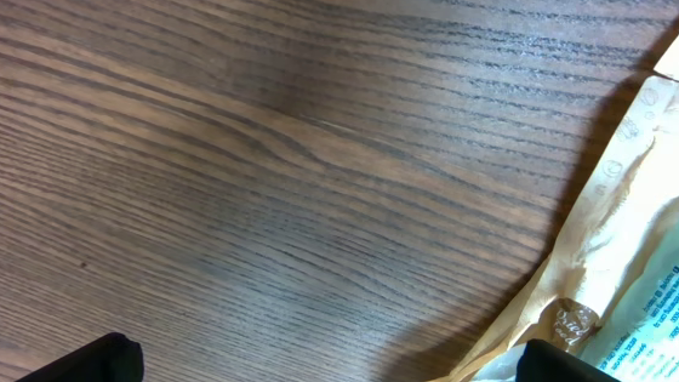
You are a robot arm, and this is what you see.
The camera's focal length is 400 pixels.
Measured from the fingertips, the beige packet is 12.1 centimeters away.
